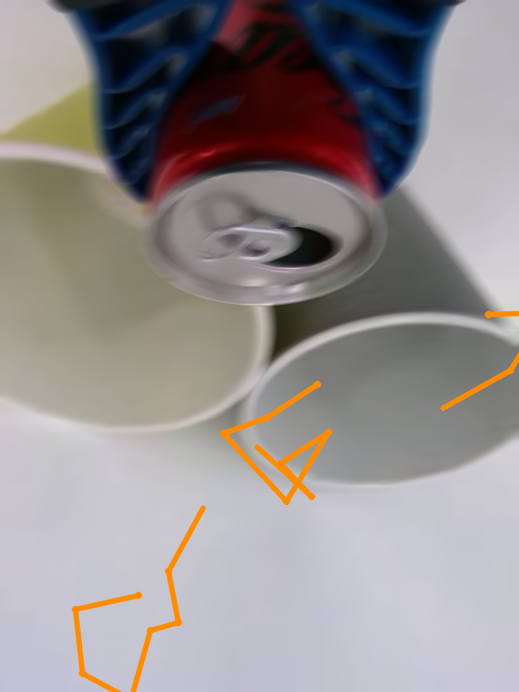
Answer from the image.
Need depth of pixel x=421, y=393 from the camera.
37.3 centimetres
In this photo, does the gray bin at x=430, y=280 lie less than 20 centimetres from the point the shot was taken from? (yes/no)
no
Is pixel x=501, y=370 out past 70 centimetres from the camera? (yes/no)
no
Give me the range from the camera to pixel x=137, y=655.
23.5 centimetres
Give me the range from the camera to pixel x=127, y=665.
23.1 centimetres
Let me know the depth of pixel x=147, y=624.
24.7 centimetres
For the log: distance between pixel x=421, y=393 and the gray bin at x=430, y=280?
14.4 centimetres
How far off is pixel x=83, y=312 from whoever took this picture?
32.2 centimetres
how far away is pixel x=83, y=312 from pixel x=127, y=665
22.9 centimetres
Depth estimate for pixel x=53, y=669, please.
21.5 centimetres
